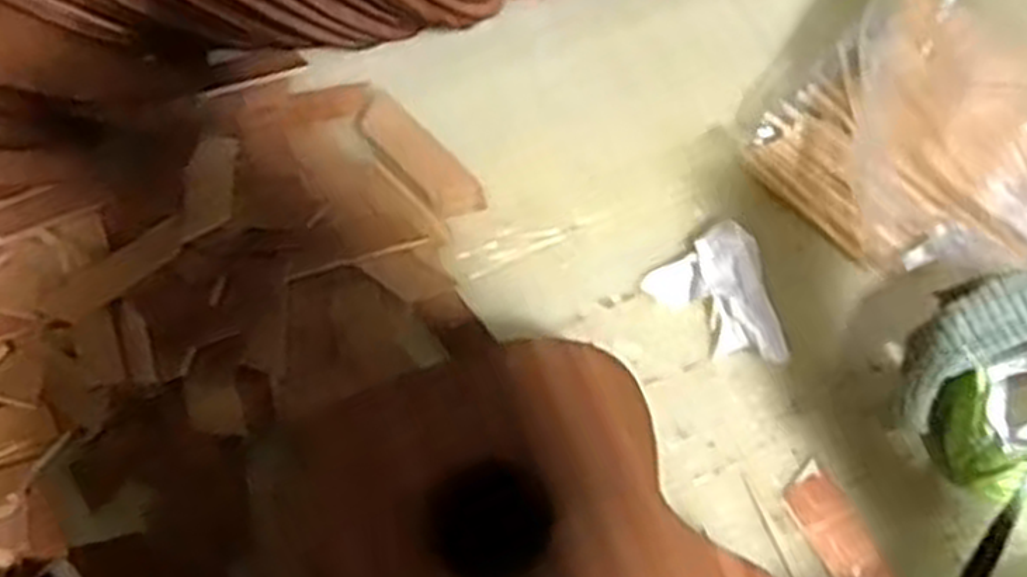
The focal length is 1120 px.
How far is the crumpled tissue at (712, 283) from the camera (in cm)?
71.3
